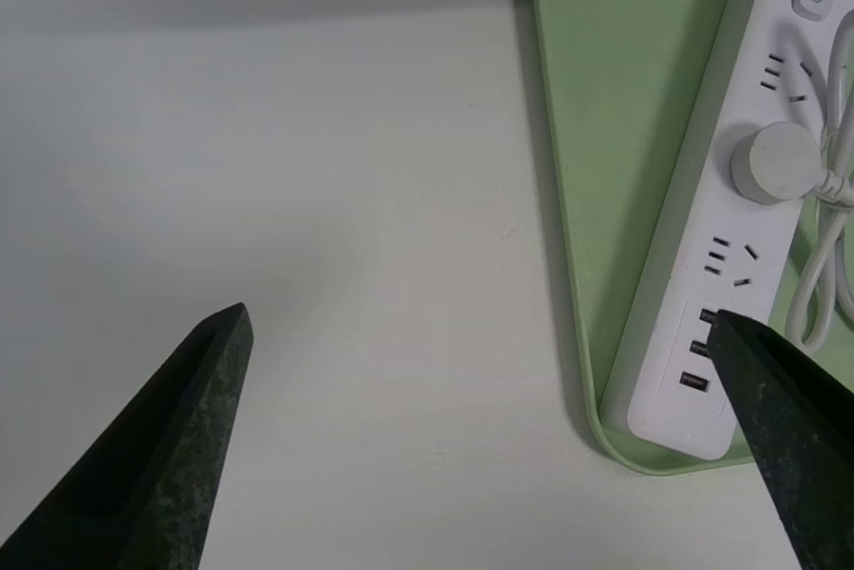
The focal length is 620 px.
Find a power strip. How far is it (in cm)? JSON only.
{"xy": [718, 251], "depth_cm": 25.9}
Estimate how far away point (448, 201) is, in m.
0.28
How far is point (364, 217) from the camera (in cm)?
27.7
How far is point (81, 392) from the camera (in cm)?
26.3
